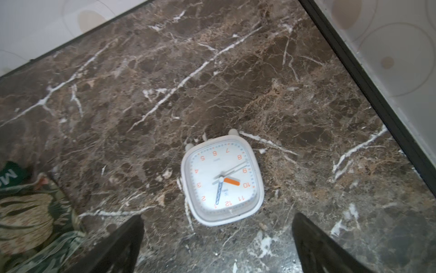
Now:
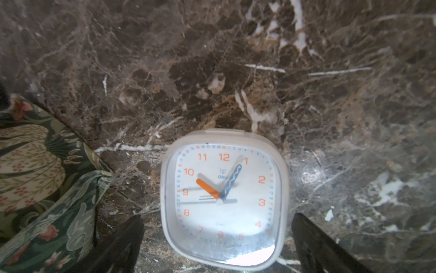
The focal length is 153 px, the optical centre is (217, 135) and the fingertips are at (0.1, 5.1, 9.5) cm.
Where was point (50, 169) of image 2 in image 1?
[43, 227]
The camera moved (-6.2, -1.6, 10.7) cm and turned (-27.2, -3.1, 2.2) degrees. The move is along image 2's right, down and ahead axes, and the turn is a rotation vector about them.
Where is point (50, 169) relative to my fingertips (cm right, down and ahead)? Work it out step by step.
Same point in image 1: (43, 227)
Lens distortion: small, but non-square pixels can throw off triangulation
Estimated depth ≈ 14.6 cm
Right of the camera ≈ -16.0 cm
Down from the camera ≈ 3.1 cm
Offset = (right, down, depth) − fingertips = (-16.0, 3.1, 14.6) − (0.1, 5.1, 9.5) = (-16.1, -2.0, 5.1) cm
If I closed now, would that point be between the fingertips? no
